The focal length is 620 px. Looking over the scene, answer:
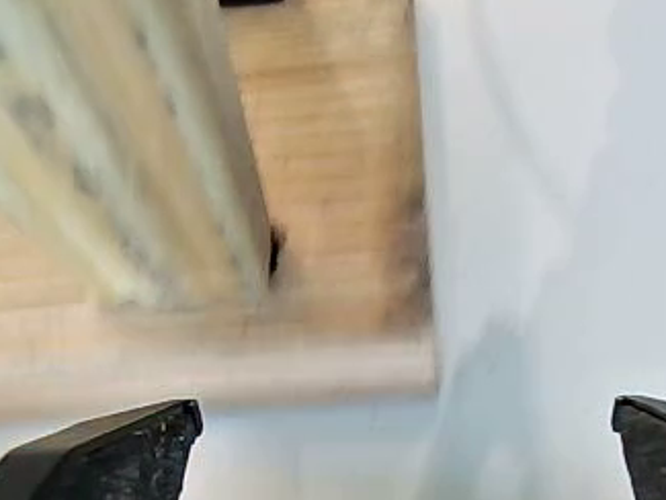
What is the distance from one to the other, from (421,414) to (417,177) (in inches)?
2.15

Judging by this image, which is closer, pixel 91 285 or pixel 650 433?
pixel 650 433

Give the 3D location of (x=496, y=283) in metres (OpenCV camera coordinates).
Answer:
(0.042, 0.008, 0.156)

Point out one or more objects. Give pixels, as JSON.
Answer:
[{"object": "leg", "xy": [52, 37]}]

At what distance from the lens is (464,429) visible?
0.438ft

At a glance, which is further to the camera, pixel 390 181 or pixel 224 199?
pixel 390 181

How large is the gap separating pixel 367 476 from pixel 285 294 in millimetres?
44

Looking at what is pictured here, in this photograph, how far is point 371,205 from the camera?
144 mm

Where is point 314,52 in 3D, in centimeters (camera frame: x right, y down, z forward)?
(-0.4, -5.0, 17.8)

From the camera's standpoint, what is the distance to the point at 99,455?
0.236 feet

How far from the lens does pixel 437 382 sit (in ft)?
0.465

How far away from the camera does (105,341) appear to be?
136mm

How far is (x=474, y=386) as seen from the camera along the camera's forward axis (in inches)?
5.49

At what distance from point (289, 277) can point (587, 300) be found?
0.072 m

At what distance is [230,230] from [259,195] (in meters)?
0.011

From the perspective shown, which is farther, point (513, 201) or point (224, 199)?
point (513, 201)

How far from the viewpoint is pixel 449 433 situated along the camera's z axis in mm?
134

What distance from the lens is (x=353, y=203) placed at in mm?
145
